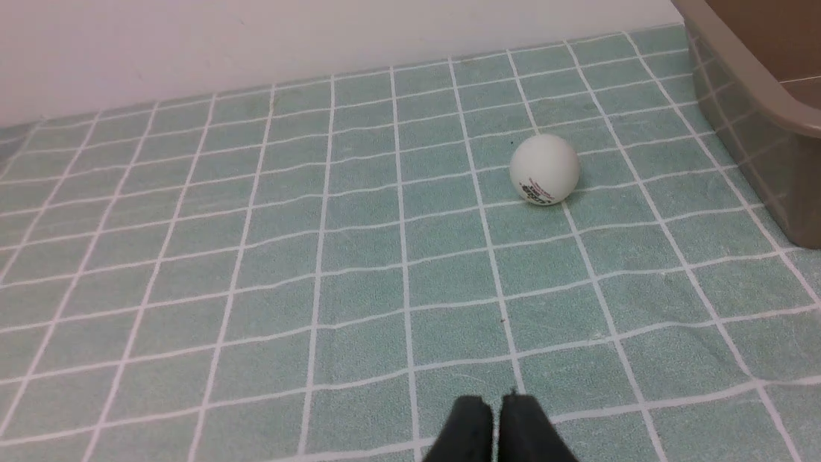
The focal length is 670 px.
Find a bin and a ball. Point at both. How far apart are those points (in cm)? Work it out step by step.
Bin: at (819, 122), depth ~ 24.6 cm
Ball: at (544, 169), depth ~ 35.1 cm
Offset across the image ~ 9.0 cm
Depth offset = 35.1 - 24.6 = 10.5 cm
Distance = sqrt(offset across the image**2 + depth offset**2) = sqrt(9.0**2 + 10.5**2) = 13.8 cm
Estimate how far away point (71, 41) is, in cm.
46.6
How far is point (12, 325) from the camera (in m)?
0.33
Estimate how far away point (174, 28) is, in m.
0.47
